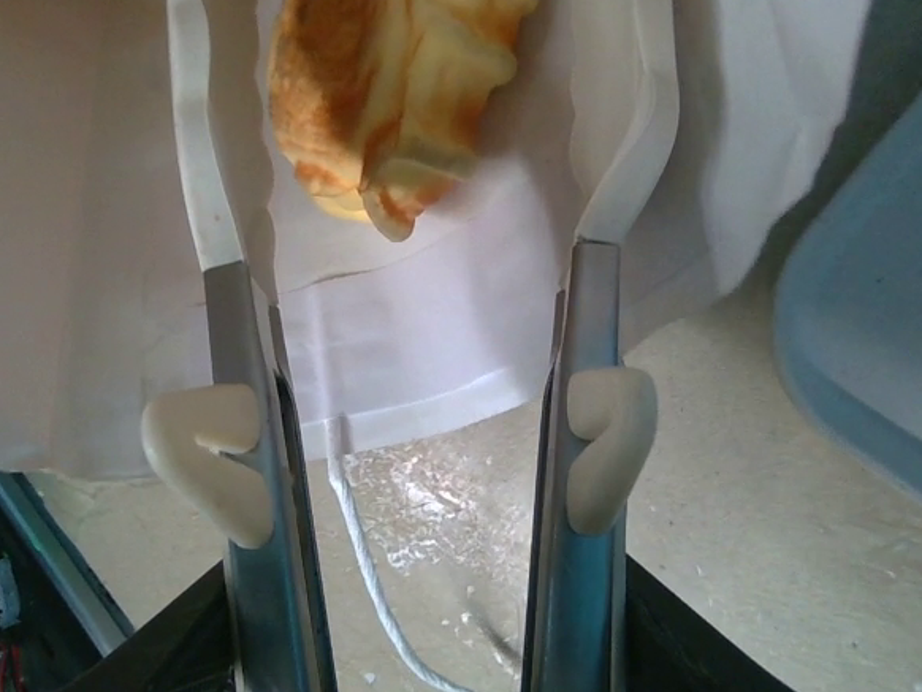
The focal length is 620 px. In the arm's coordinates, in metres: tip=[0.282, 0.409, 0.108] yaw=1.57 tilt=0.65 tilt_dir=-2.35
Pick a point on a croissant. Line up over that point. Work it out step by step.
Croissant: pixel (380, 75)
Going straight down, the gripper lands at: (424, 576)
Gap right in the image ≈ -0.030 m
Gap up in the image ≈ 0.096 m
Image right, in the arm's axes = (cos(yaw), sin(yaw)) = (cos(1.57), sin(1.57)) = (0.001, 1.000)
Image up, in the arm's axes = (-sin(yaw), cos(yaw)) = (-1.000, 0.001)
Move = gap right × image right + gap up × image up = -0.030 × (0.001, 1.000) + 0.096 × (-1.000, 0.001) = (-0.096, -0.030) m
New position = tip + move = (0.282, 0.409) + (-0.096, -0.030) = (0.186, 0.379) m
Distance to move = √((-0.096)² + (-0.030)²) = 0.101 m
Lined up to begin with (within 0.02 m)? 0.101 ≥ 0.02, so no
